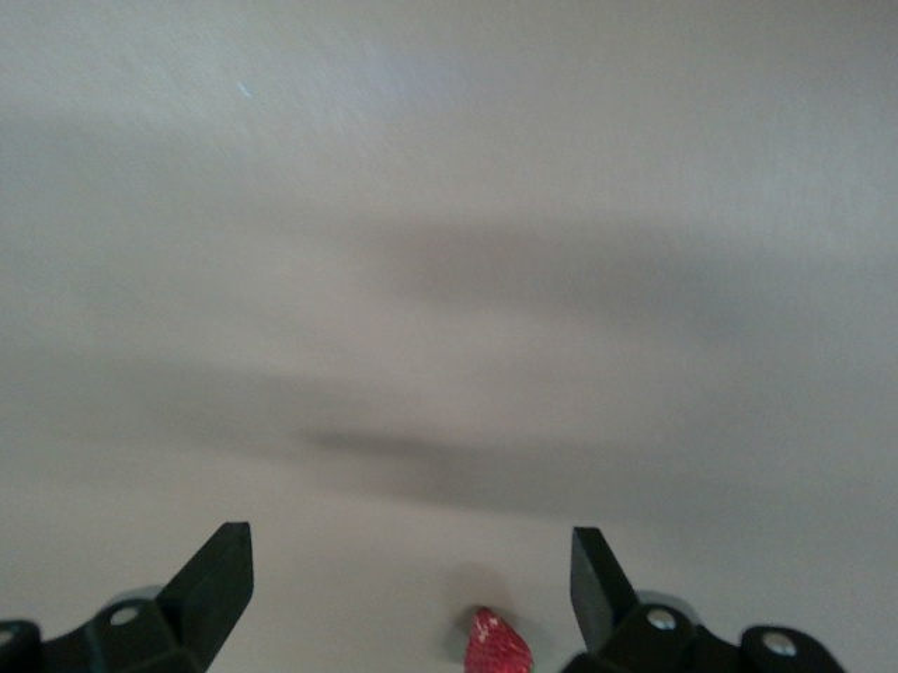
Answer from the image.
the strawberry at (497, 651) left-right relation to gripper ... right
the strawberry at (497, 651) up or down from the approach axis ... down
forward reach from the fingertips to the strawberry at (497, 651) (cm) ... 6.8
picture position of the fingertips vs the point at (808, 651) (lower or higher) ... higher
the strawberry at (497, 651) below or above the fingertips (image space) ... below
